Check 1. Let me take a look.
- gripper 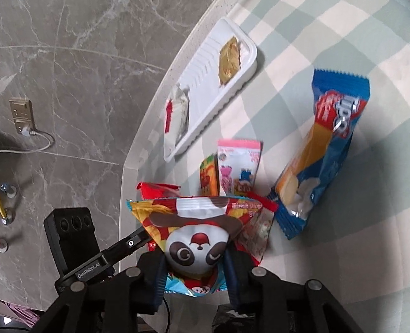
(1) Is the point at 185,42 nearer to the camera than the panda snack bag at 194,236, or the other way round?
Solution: The panda snack bag at 194,236
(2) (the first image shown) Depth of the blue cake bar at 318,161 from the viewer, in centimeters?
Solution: About 11.2 cm
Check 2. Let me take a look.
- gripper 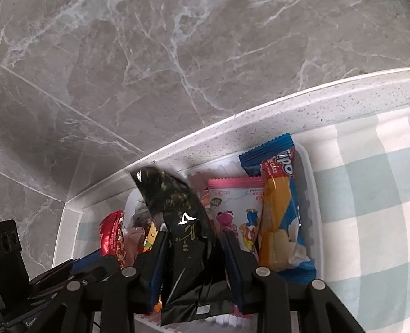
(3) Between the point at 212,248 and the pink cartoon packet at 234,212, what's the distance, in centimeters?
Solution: About 4.6 cm
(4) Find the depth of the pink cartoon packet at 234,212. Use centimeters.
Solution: About 14.5 cm
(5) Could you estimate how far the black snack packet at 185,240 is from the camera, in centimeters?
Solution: About 10.6 cm
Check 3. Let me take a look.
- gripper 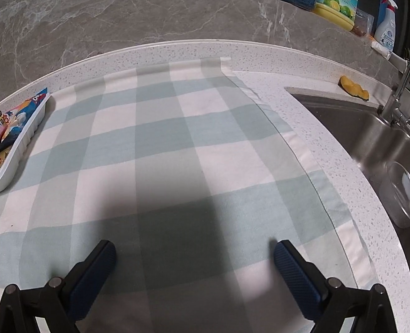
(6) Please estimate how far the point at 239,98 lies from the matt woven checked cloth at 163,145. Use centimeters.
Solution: About 12.6 cm
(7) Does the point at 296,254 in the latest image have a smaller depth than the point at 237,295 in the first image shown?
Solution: No
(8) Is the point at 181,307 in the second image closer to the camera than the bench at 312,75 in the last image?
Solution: Yes
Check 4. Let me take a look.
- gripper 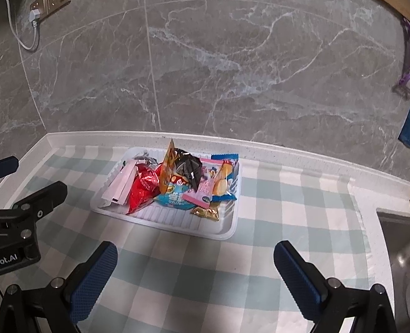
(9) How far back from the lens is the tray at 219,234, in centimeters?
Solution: About 27.3 cm
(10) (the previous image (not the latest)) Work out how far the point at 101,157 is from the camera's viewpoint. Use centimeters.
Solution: About 15.9 cm
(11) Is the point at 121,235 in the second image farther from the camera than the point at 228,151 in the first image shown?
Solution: No
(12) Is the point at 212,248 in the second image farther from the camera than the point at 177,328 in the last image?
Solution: No
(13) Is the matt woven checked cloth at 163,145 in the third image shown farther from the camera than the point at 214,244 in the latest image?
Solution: No
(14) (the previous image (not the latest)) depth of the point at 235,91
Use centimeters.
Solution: About 24.9 cm
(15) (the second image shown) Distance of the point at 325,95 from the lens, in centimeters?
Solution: About 14.1 cm
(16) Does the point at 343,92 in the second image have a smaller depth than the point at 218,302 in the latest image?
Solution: Yes
